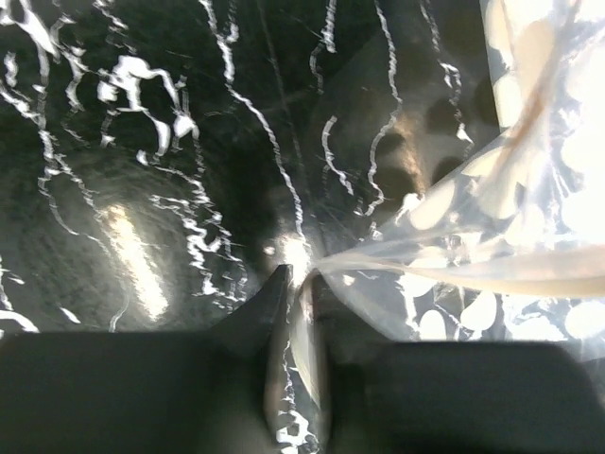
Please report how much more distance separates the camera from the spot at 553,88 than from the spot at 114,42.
2.0 inches

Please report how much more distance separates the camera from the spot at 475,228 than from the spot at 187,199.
1.5 inches

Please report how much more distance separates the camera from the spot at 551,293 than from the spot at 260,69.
2.8 inches

